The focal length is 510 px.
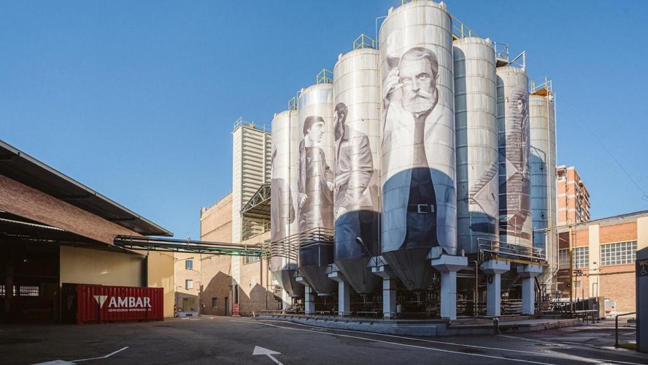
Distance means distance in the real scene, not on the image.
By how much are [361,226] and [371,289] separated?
463 cm

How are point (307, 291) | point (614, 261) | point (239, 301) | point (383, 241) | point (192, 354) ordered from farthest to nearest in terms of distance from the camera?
point (239, 301), point (614, 261), point (307, 291), point (383, 241), point (192, 354)

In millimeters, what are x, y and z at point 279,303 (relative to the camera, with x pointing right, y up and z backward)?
(-4704, -12710, -53750)

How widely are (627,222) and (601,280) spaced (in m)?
6.75

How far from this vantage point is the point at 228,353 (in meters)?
17.0

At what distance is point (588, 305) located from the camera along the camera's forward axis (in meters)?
44.9

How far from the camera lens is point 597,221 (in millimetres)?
51406

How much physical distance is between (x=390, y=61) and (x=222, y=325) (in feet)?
68.3

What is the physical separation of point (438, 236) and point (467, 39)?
16252 millimetres

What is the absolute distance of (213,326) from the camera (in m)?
33.0

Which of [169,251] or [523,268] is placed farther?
[169,251]

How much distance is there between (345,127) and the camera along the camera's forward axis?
122ft

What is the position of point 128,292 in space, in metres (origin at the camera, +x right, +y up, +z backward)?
(-15.83, -8.88, -41.22)

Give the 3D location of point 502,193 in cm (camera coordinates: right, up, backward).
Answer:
(1340, -83, -3834)

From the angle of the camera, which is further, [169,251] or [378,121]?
[169,251]

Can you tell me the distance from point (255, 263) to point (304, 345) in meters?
40.7

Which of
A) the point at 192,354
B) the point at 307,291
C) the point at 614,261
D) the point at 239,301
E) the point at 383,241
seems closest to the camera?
the point at 192,354

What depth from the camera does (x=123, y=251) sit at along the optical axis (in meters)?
47.4

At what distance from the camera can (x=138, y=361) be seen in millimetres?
15219

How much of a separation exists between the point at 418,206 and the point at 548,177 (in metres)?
23.3

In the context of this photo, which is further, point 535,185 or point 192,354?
point 535,185

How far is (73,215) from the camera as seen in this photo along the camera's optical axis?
109 feet

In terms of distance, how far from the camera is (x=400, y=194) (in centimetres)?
3008
